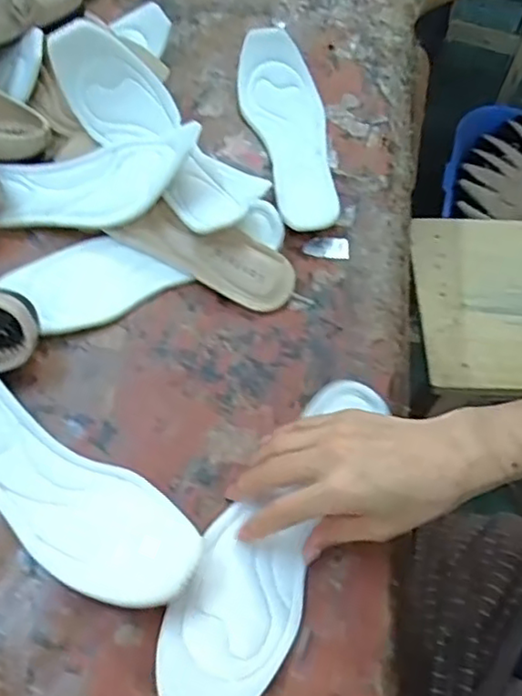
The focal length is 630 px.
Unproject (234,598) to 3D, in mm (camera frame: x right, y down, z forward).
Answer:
(-17, 158, 413)

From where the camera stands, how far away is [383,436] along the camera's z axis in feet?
1.304

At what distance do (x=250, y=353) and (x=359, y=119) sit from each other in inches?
11.32

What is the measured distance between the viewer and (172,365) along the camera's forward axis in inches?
19.24

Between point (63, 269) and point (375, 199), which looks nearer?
point (63, 269)

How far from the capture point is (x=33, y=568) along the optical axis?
0.419m

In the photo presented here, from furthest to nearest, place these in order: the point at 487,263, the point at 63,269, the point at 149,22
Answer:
the point at 487,263
the point at 149,22
the point at 63,269

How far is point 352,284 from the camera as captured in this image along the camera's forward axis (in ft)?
1.754

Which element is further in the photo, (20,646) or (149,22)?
(149,22)

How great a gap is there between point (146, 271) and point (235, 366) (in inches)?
4.40

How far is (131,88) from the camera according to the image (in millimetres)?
549

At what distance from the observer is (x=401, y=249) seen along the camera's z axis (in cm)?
55.2

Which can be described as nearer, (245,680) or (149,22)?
(245,680)

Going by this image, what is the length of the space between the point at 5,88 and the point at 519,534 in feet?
1.956

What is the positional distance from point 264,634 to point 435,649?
0.486ft

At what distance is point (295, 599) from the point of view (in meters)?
0.419

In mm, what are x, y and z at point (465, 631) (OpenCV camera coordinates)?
(144, 199, 465)

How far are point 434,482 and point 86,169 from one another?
1.239 feet

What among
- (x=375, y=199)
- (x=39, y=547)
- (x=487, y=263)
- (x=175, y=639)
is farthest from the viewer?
(x=487, y=263)

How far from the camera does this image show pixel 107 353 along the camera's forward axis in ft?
1.619

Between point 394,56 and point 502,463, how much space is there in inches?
18.52

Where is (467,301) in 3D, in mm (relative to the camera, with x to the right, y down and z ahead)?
(250, -56, 769)

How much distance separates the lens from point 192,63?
64.6 cm
